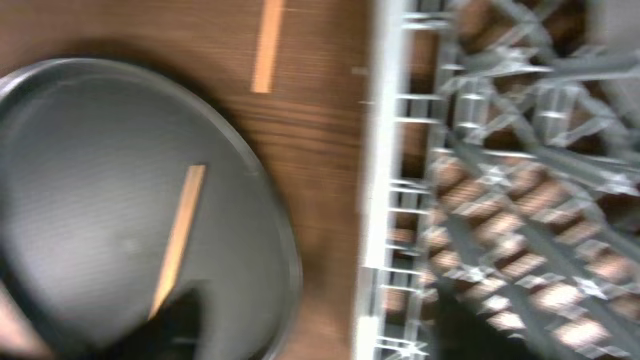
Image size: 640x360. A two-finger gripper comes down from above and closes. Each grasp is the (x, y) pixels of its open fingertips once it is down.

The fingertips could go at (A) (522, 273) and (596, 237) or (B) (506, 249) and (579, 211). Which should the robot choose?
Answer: A

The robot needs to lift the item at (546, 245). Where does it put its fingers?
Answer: [[541, 224], [576, 288]]

